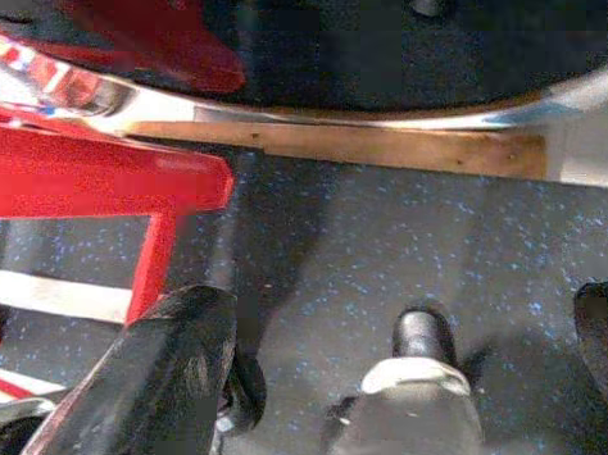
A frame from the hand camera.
Prompt: Find the distance between the point at (464, 155) and the camera. Tell me briefly.
Response: Depth: 25.6 in.

Prompt: what is distance of the point at (367, 178) to the camera
Tell me briefly.
Response: Close to 24.3 in.

Prompt: At what distance from the camera does the point at (499, 339) appear? Answer in a sentence.
Response: It's 22.8 in away.

